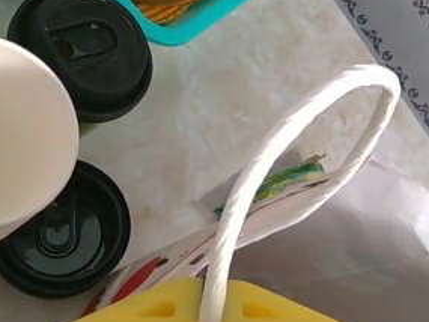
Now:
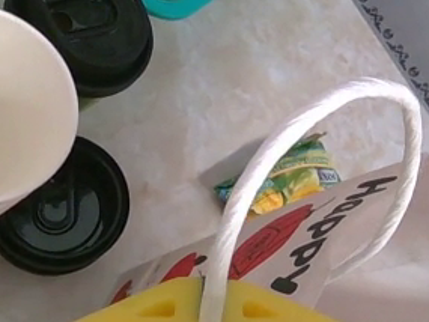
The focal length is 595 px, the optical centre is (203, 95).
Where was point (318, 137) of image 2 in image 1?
[317, 159]
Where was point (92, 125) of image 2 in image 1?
[93, 150]
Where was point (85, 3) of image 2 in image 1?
[85, 31]
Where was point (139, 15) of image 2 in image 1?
[138, 42]
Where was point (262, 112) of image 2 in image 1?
[262, 134]
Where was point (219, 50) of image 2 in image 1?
[218, 74]
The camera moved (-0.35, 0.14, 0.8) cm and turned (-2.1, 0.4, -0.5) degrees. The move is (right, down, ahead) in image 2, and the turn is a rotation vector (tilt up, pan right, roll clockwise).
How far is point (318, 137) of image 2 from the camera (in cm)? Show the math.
Same point in image 1: (317, 159)
Lens distortion: small
With the camera's turn undone = (317, 159) rotated by (2.1, -0.4, 0.5) degrees = (312, 138)
Disparity in x = 312 - 318 = -6 px, too small to triangulate
Depth ≈ 55.3 cm
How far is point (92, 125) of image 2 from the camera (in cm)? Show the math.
Same point in image 1: (93, 150)
Lens distortion: small
With the camera's turn undone = (93, 150) rotated by (2.1, -0.4, 0.5) degrees = (89, 127)
Disparity in x = 89 - 92 = -3 px, too small to triangulate
Depth ≈ 44.5 cm
